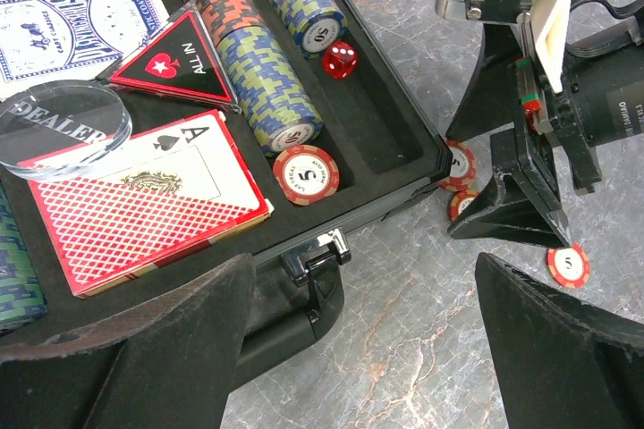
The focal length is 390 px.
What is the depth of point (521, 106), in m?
0.17
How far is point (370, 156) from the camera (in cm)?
25.8
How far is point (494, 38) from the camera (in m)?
0.23
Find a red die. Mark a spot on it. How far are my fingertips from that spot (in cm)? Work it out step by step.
Where the fingertips would meet: pixel (365, 264), depth ≈ 14.9 cm
Red die: pixel (341, 57), depth ≈ 25.9 cm
Ahead = object depth - fingertip depth = 25.9 - 14.9 = 11.0 cm
Right of the fingertips ≈ -1.7 cm
Down from the fingertips ≈ -12.5 cm
Distance = √(ahead² + right² + down²) = √(11.0² + (-1.7)² + (-12.5)²) = 16.7 cm
